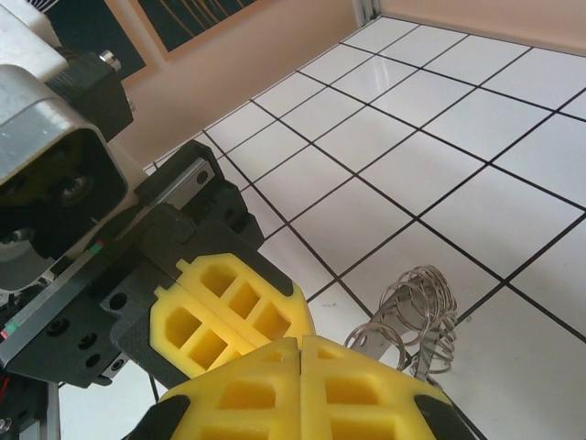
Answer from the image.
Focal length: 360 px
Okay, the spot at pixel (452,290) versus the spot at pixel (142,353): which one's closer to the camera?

The spot at pixel (142,353).

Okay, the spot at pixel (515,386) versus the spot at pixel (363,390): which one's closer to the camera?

The spot at pixel (363,390).

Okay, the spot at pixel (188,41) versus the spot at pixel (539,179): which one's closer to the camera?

The spot at pixel (539,179).

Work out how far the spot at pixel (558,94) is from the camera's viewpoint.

402 mm.

